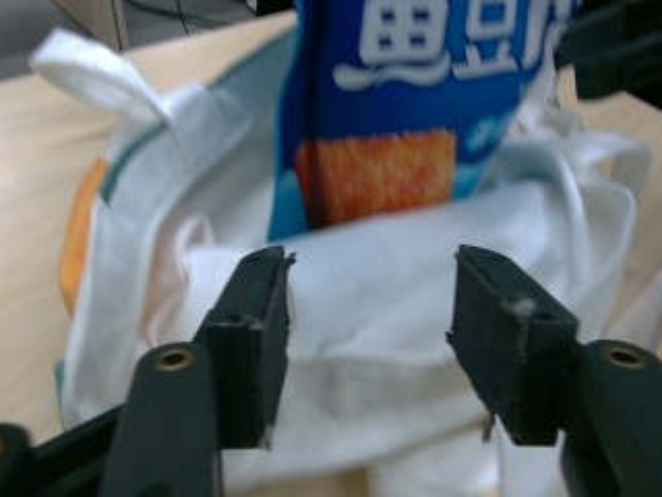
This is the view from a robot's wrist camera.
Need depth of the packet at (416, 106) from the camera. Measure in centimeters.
16.3 cm

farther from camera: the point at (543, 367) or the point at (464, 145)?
The point at (464, 145)

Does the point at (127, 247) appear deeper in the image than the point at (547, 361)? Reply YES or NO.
YES

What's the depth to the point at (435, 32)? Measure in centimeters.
14.4 cm

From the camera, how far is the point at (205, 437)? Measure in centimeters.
5.4 cm

